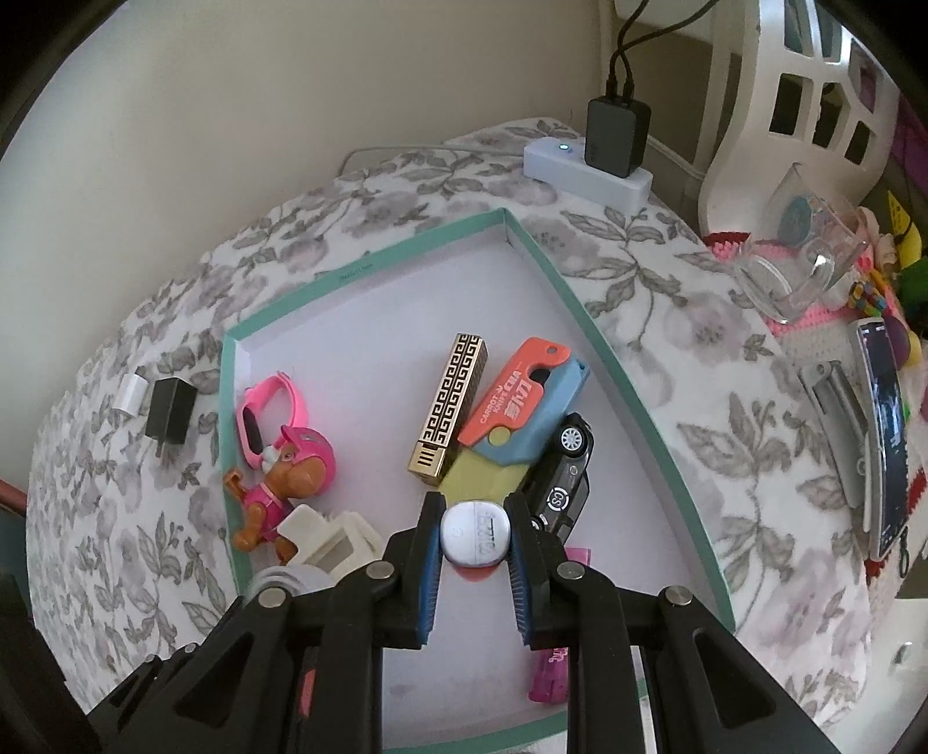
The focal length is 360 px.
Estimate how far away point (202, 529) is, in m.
0.196
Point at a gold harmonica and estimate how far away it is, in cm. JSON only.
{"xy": [449, 409], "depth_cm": 17.5}
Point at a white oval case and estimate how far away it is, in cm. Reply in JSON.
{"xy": [476, 535], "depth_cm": 9.6}
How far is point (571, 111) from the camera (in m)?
0.354
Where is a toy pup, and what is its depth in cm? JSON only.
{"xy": [285, 487], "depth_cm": 15.9}
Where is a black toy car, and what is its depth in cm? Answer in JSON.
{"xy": [559, 478], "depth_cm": 14.5}
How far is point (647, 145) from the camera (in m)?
0.295
